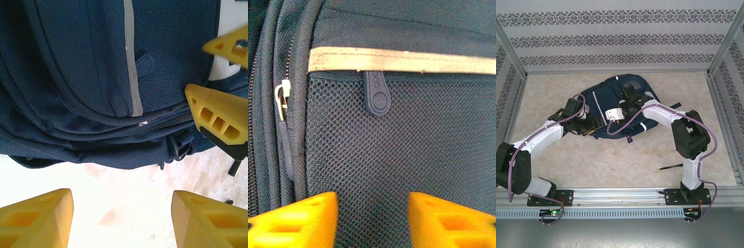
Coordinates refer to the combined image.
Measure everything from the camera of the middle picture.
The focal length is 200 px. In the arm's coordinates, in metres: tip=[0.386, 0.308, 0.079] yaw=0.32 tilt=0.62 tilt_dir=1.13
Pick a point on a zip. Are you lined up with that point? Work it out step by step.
Zip: pixel (282, 101)
Where the gripper would land, going straight down: (366, 198)
Gap right in the image: about -0.036 m
Gap up in the image: about 0.046 m
Image right, in the arm's axes = (cos(yaw), sin(yaw)) = (cos(0.32), sin(0.32)) = (0.949, 0.315)
Image up, in the arm's axes = (-sin(yaw), cos(yaw)) = (-0.315, 0.949)
Move = gap right * image right + gap up * image up = -0.036 * (0.949, 0.315) + 0.046 * (-0.315, 0.949) = (-0.049, 0.032) m
Goal = tip + move = (0.386, 0.308) + (-0.049, 0.032) = (0.337, 0.340) m
Distance to move = sqrt((-0.049)^2 + 0.032^2) = 0.059 m
Lined up (within 0.02 m)? 0.059 >= 0.02, so no
